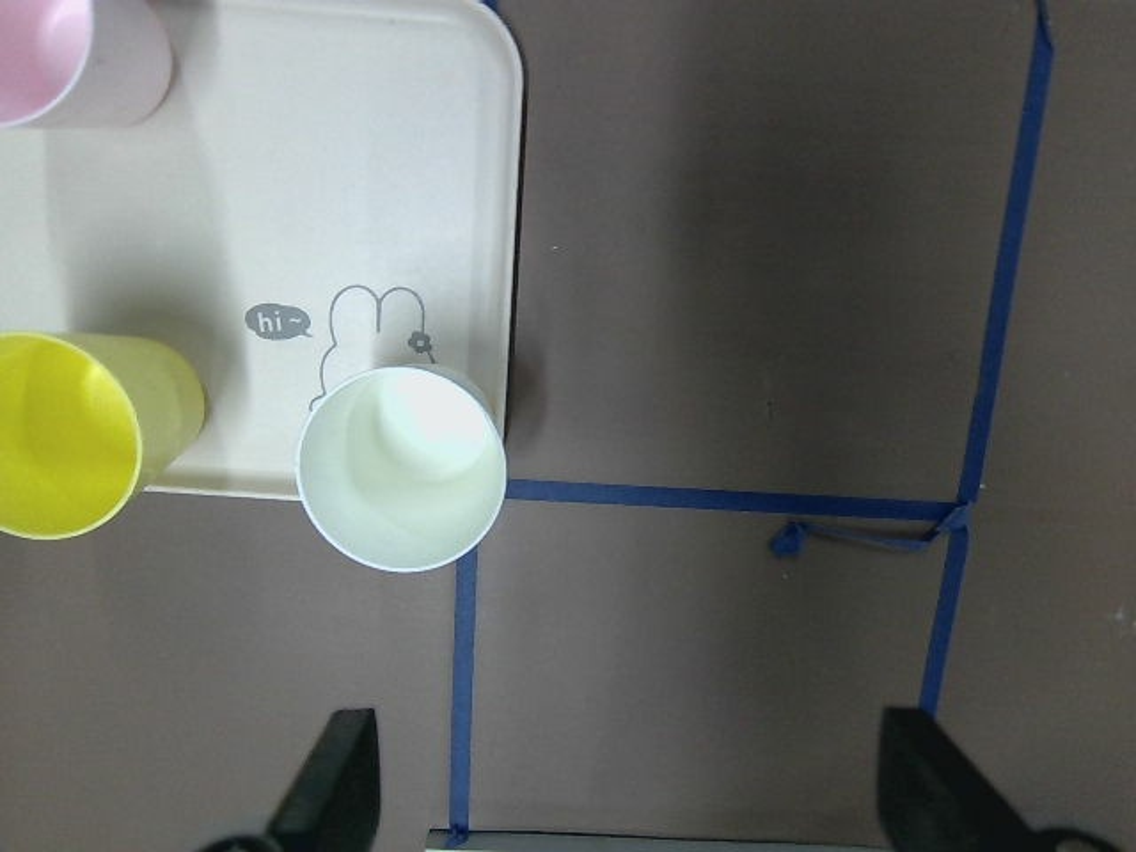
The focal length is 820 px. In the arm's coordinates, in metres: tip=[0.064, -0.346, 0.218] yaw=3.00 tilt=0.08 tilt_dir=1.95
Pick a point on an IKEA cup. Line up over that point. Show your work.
IKEA cup: at (400, 453)
Spot straight below the gripper: (581, 459)
Error right in the picture ≈ -0.085 m
Error up in the picture ≈ 0.005 m
Picture right, in the arm's axes = (cos(yaw), sin(yaw)) = (cos(3.00), sin(3.00)) = (-0.990, 0.141)
Picture up, in the arm's axes = (-sin(yaw), cos(yaw)) = (-0.141, -0.990)
Move = error right × picture right + error up × picture up = -0.085 × (-0.990, 0.141) + 0.005 × (-0.141, -0.990) = (0.083, -0.017) m
Target = tip + move = (0.064, -0.346) + (0.083, -0.017) = (0.147, -0.363) m
Distance to move = √(0.083² + (-0.017)²) = 0.085 m
Lined up to begin with (within 0.02 m)? 0.085 ≥ 0.02, so no
